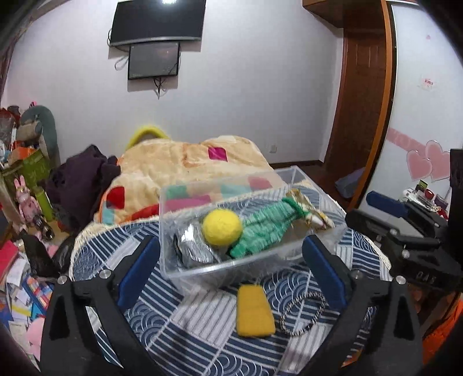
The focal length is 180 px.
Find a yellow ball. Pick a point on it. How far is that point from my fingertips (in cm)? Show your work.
Where the fingertips would meet: pixel (231, 233), depth ≈ 13.1 cm
Yellow ball: pixel (222, 227), depth ≈ 20.1 cm
Forward = object depth − fingertip depth = 20.1 − 13.1 = 7.0 cm
Right of the fingertips ≈ -1.1 cm
Down from the fingertips ≈ 1.1 cm
Straight-line distance = √(forward² + right² + down²) = √(7.0² + (-1.1)² + 1.1²) = 7.2 cm
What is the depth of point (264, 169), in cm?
78.9
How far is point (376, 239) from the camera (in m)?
0.103
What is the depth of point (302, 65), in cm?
144.8
